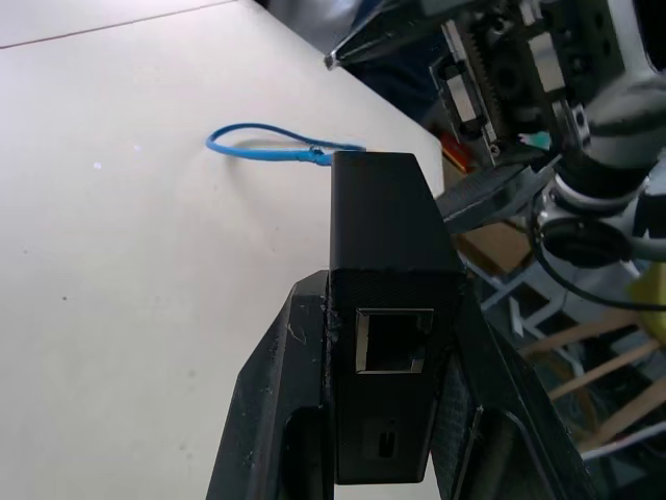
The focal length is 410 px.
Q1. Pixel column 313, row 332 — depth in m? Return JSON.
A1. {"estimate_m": 0.069}

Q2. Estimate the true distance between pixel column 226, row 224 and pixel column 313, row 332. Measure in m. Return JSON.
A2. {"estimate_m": 0.230}

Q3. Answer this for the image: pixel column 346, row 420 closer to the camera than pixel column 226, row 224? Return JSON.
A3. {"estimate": true}

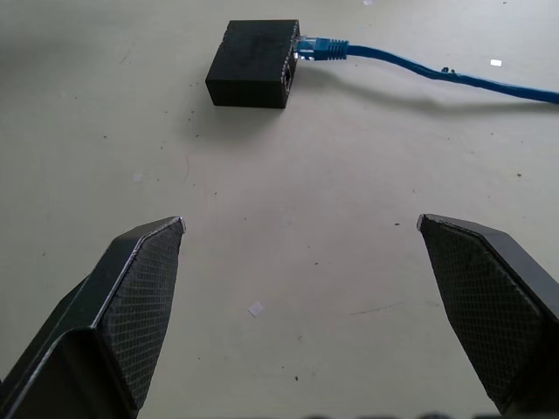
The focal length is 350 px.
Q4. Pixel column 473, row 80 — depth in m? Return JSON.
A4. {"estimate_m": 0.187}

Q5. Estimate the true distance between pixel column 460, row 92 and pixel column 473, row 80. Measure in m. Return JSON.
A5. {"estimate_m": 0.008}

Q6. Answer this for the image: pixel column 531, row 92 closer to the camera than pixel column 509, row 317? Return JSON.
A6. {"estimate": false}

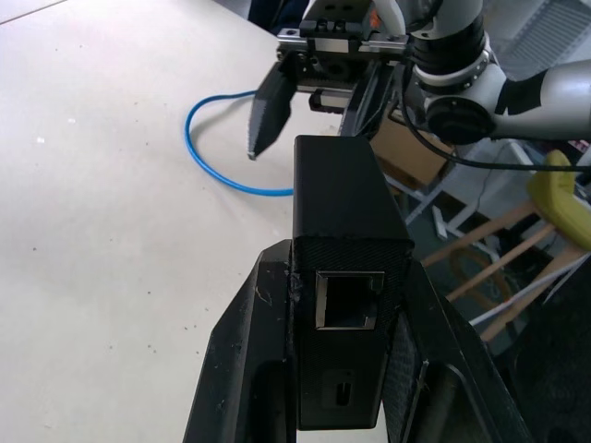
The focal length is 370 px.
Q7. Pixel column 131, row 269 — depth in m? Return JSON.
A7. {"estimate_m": 0.232}

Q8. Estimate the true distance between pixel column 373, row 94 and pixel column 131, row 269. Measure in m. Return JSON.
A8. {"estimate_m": 0.180}

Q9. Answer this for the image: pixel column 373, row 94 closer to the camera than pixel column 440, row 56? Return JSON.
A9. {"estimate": true}

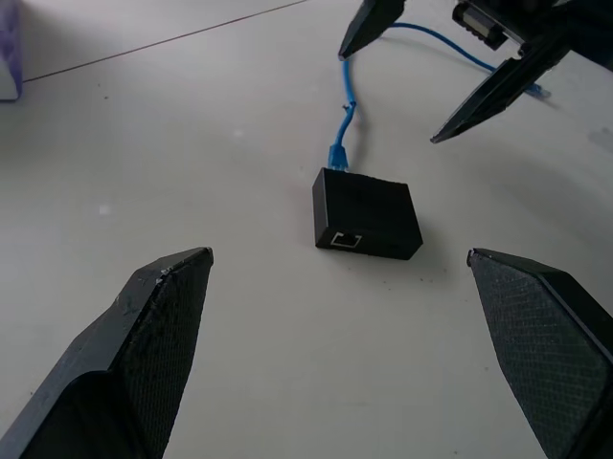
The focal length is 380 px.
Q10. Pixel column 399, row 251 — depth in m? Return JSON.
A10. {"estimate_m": 0.215}

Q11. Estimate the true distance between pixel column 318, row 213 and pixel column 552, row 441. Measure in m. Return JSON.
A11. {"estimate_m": 0.159}

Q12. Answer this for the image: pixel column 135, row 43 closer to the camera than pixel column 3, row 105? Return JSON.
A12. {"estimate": false}

